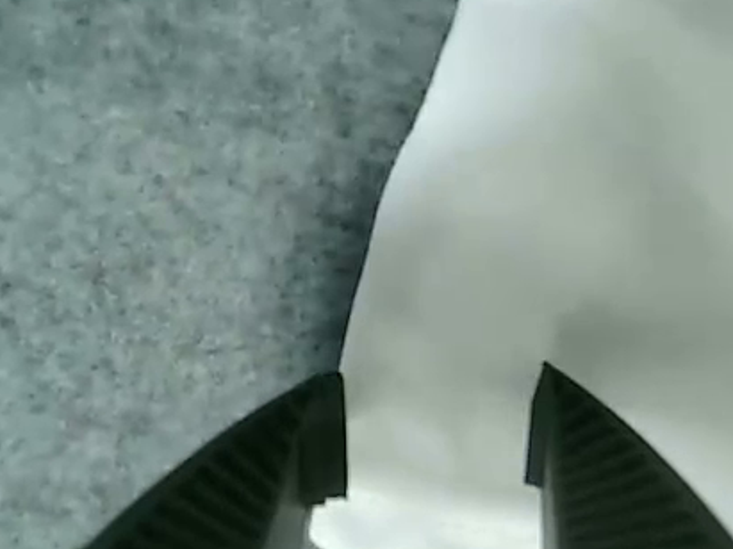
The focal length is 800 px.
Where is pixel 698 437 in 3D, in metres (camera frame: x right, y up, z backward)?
(0.052, -0.025, -0.125)

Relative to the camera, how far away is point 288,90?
11.8 centimetres

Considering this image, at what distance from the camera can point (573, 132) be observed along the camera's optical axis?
116mm

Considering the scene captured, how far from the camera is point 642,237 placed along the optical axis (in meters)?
0.119

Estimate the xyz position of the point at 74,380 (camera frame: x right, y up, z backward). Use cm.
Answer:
(-4.8, -1.7, -13.3)

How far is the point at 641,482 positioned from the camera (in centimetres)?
9.7

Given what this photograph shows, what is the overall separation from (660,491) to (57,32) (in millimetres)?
104

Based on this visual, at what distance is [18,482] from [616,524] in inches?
3.89

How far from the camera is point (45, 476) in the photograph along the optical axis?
0.138 meters

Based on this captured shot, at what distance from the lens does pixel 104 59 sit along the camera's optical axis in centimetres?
12.0

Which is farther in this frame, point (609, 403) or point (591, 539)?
point (609, 403)

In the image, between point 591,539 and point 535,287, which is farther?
point 535,287

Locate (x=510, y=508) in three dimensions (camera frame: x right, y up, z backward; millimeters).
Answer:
(24, -38, -132)

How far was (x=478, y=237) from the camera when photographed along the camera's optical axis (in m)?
0.120

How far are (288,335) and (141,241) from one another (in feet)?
0.089

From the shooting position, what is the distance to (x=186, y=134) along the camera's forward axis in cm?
12.1

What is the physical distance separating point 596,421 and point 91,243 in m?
0.080

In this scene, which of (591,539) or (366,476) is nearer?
(591,539)

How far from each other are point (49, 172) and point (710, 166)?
99 millimetres

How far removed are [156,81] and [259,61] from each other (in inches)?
0.62

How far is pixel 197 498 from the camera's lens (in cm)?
10.0
